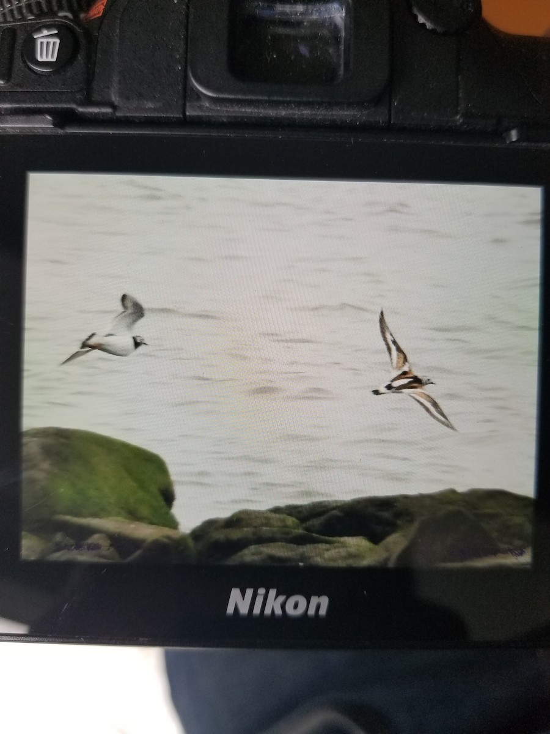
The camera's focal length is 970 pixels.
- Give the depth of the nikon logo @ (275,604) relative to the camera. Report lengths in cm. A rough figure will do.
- About 12 cm.
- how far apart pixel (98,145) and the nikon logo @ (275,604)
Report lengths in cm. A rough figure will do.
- About 6 cm.
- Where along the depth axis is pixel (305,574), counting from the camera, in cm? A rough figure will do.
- About 12 cm.
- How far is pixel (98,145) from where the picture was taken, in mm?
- About 117 mm.
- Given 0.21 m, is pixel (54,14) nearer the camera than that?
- Yes.
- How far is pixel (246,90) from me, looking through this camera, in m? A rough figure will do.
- About 0.12 m.
